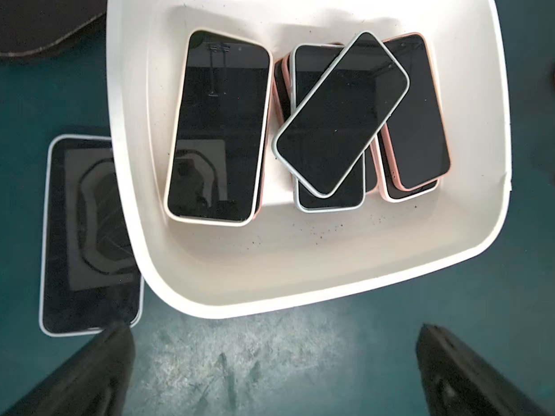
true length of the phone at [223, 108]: 14.8 cm
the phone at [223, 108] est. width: 7.4 cm
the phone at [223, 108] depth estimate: 24.9 cm
